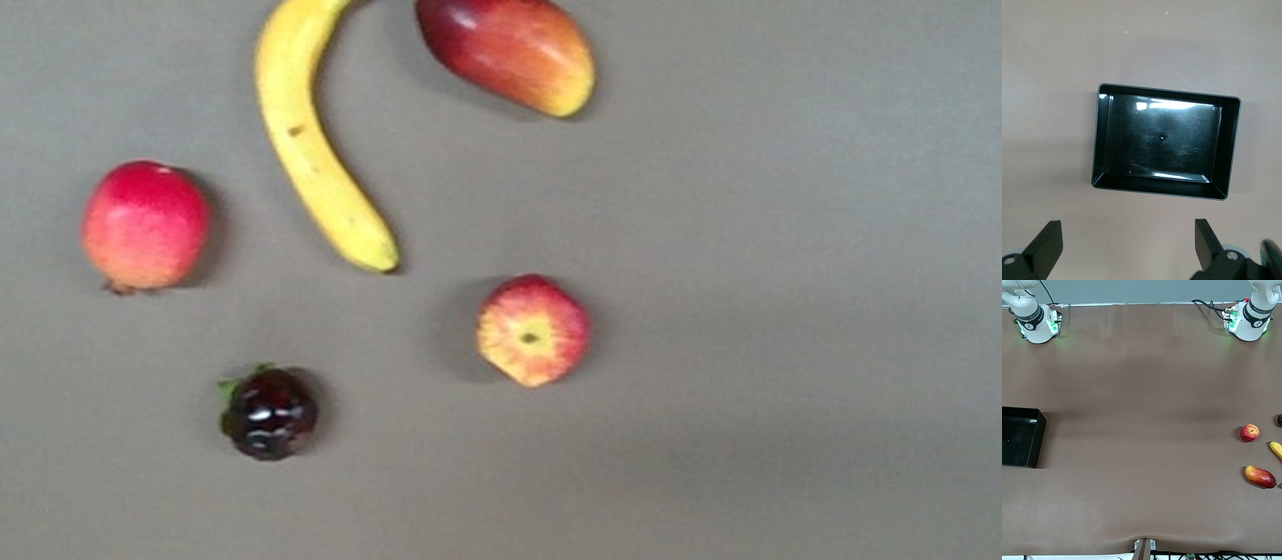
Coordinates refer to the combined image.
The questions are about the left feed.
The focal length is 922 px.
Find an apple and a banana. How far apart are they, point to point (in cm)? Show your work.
Apple: at (533, 335), depth ≈ 55.7 cm
Banana: at (297, 112), depth ≈ 56.8 cm
Gap in the image plane ≈ 20.0 cm
Depth gap = 56.8 − 55.7 = 1.1 cm
Straight-line distance = √(gap in the image plane² + depth gap²) = √(20.0² + 1.1²) = 20.0 cm
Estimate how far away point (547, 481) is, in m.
0.636
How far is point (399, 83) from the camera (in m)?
0.601
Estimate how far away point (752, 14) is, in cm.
59.0
